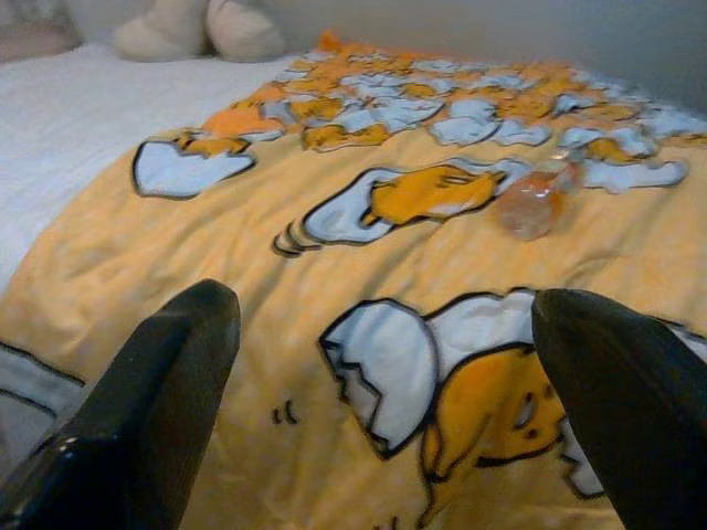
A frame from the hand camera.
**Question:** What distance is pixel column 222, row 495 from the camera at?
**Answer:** 370mm from the camera.

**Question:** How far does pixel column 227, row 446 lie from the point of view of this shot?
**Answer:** Depth: 343mm.

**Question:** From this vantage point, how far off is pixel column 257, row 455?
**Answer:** Somewhere near 347mm.

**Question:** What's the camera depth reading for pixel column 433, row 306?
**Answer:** It's about 347mm away.

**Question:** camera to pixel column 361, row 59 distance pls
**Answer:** 1236mm, roughly.

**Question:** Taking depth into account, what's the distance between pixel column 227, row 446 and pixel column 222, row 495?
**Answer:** I get 59mm.

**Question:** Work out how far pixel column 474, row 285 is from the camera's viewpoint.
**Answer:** Estimated at 355mm.

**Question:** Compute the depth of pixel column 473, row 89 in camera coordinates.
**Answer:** The depth is 933mm.

